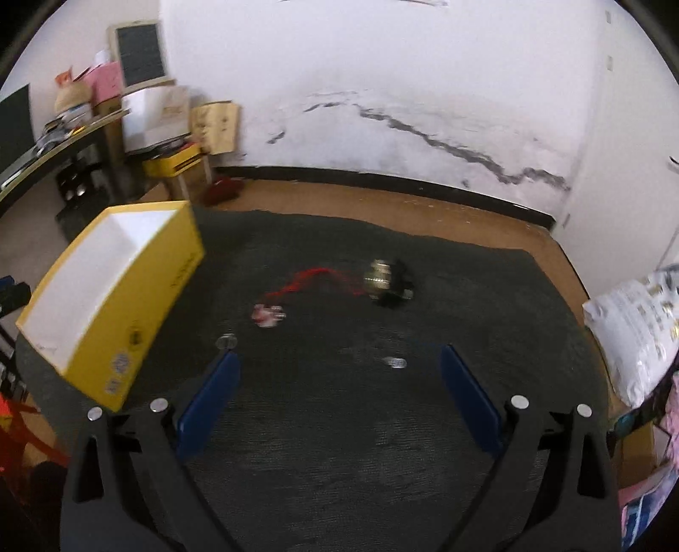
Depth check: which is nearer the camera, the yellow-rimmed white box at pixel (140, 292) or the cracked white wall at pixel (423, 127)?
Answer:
Pretty sure it's the yellow-rimmed white box.
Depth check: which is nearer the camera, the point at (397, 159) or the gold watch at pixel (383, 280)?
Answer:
Pretty sure it's the gold watch at pixel (383, 280).
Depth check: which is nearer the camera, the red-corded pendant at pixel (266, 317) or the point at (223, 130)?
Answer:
Pretty sure it's the red-corded pendant at pixel (266, 317).
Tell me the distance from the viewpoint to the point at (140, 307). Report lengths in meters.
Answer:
Roughly 0.262 meters from the viewpoint.
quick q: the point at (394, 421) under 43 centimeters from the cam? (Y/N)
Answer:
Y
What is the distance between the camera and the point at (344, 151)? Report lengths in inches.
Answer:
56.8 inches or so.
